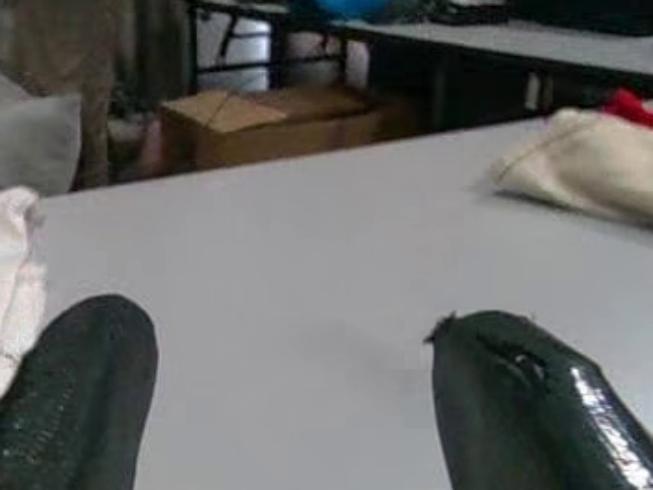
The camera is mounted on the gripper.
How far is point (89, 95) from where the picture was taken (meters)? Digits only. 1.260
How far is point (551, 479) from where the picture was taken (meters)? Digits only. 0.070
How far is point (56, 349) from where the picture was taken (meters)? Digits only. 0.077
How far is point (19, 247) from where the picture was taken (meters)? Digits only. 0.438
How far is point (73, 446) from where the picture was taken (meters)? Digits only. 0.063
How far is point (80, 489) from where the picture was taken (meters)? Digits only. 0.061
